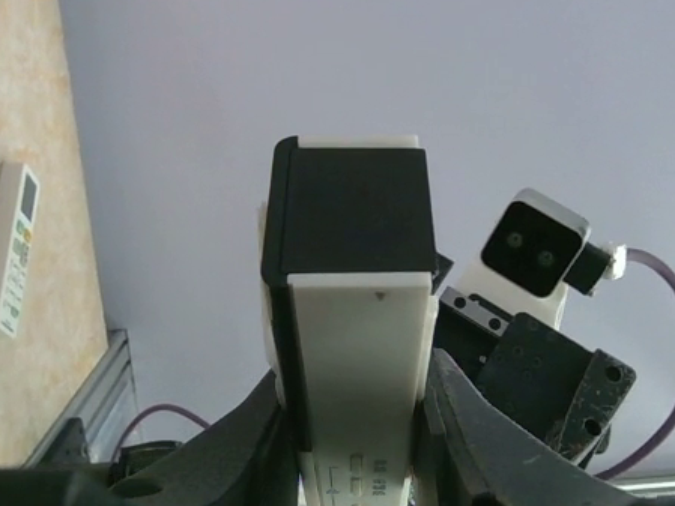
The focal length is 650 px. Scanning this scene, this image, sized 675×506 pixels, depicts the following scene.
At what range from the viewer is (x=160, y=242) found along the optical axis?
0.851 m

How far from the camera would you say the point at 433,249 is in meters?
0.088

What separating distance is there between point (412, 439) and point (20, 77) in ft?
2.006

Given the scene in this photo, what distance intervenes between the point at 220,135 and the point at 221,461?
768mm

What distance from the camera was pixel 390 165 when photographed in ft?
0.320

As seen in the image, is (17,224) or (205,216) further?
(205,216)

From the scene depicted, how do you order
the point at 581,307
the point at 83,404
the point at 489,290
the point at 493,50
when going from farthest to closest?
the point at 581,307, the point at 493,50, the point at 83,404, the point at 489,290

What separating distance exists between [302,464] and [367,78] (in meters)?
0.734

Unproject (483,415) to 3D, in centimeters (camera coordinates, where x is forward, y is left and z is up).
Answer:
(10.2, -2.3, -2.6)

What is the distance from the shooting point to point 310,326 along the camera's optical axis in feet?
0.303

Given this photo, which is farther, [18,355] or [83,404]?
[83,404]

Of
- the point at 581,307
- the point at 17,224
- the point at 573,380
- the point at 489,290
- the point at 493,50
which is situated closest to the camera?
the point at 573,380

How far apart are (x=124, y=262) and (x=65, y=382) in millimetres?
219

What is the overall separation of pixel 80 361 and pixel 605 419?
23.48 inches

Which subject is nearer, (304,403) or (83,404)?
(304,403)

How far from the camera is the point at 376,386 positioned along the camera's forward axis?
10.3 cm

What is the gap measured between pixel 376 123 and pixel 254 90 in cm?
15.5

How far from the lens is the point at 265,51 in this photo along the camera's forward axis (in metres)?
0.796

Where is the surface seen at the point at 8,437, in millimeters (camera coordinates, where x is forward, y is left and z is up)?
(543, 273, -154)

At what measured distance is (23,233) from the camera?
0.554 meters

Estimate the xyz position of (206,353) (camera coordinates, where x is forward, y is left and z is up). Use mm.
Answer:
(896, 179, -139)

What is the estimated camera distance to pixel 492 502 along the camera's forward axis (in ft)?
0.216

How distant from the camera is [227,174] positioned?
2.728ft
